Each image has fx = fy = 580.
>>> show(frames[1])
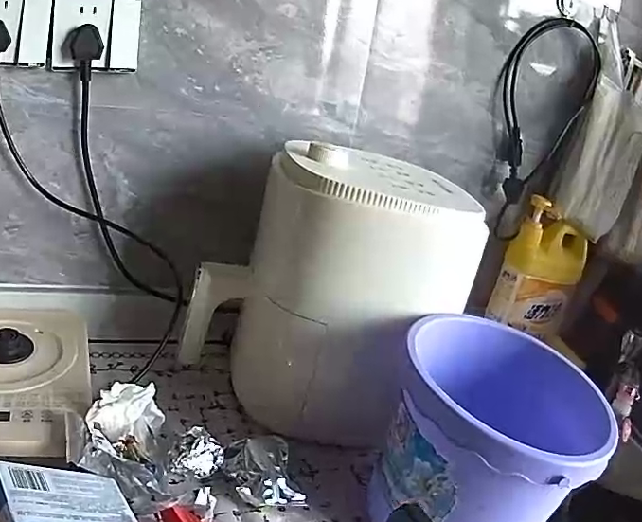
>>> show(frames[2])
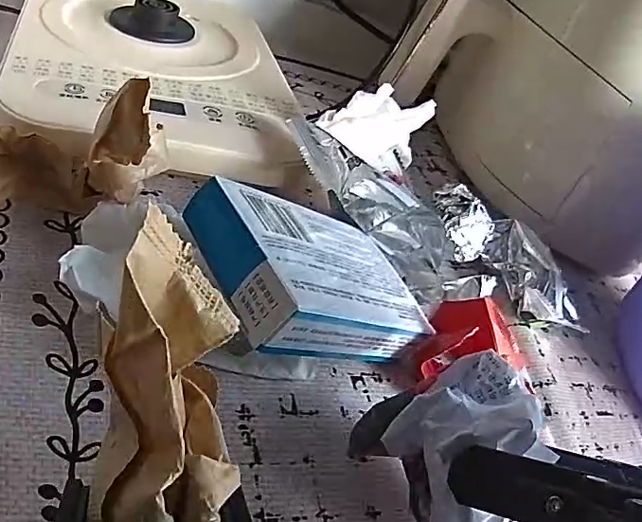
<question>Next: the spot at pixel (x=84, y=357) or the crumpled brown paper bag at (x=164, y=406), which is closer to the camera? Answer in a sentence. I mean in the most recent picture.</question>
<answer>Between the spot at pixel (x=84, y=357) and the crumpled brown paper bag at (x=164, y=406), the one that comes first in depth is the crumpled brown paper bag at (x=164, y=406).</answer>
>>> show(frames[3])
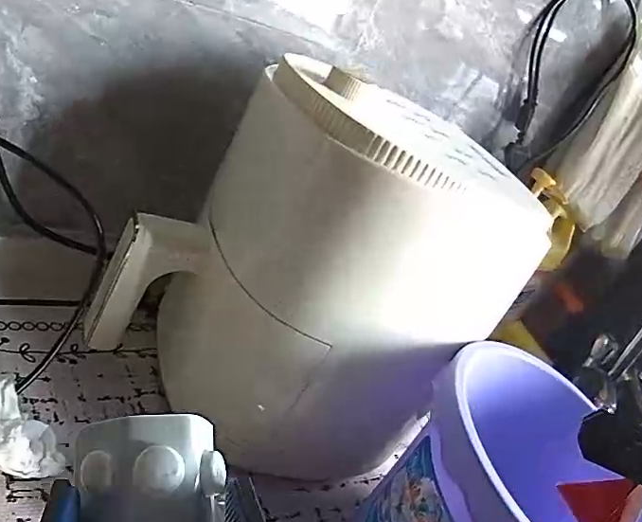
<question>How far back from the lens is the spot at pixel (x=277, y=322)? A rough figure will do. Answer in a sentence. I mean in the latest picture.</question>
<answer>Seen from the camera, the spot at pixel (x=277, y=322) lies at a depth of 13 in.</answer>
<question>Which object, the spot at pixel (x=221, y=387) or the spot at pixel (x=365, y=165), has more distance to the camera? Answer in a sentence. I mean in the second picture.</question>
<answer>Of the spot at pixel (x=221, y=387) and the spot at pixel (x=365, y=165), the one farther from the camera is the spot at pixel (x=365, y=165).</answer>
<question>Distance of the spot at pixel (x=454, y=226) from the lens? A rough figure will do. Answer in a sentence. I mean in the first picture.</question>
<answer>The distance between the camera and the spot at pixel (x=454, y=226) comes out to 19 in.</answer>
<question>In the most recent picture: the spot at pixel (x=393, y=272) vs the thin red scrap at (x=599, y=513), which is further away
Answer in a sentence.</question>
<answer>When the spot at pixel (x=393, y=272) and the thin red scrap at (x=599, y=513) are compared by camera distance, the farther is the spot at pixel (x=393, y=272).</answer>
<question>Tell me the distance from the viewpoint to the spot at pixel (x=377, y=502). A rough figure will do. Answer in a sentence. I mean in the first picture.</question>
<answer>The spot at pixel (x=377, y=502) has a depth from the camera of 18 in.</answer>
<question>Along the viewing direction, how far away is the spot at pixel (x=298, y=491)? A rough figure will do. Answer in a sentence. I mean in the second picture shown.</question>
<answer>The camera sees the spot at pixel (x=298, y=491) at a depth of 8 in.</answer>
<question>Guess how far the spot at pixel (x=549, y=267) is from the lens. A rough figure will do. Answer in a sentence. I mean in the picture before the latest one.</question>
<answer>The depth of the spot at pixel (x=549, y=267) is 13 in.</answer>
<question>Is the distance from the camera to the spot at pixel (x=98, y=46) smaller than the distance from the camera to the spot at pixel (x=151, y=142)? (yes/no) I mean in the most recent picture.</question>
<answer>yes</answer>
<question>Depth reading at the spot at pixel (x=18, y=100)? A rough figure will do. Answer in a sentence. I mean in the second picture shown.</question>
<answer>The camera sees the spot at pixel (x=18, y=100) at a depth of 9 in.</answer>
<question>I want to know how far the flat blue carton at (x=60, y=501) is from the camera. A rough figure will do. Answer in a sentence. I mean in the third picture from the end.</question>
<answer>Judging by eye, the flat blue carton at (x=60, y=501) is 14 in from the camera.</answer>
